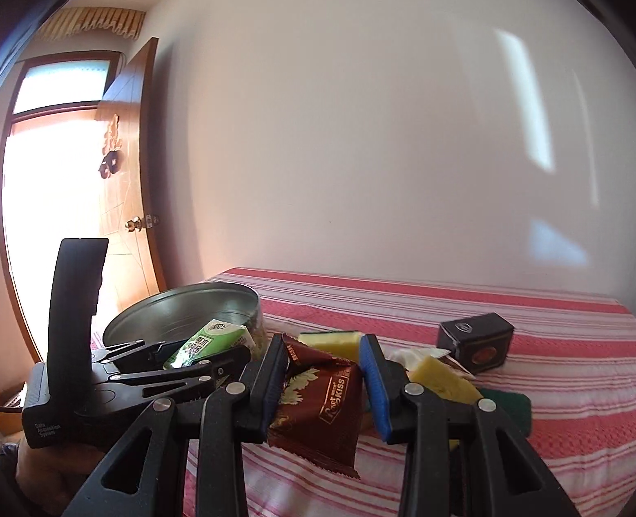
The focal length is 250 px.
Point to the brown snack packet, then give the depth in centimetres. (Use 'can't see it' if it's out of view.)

(320,407), 8 centimetres

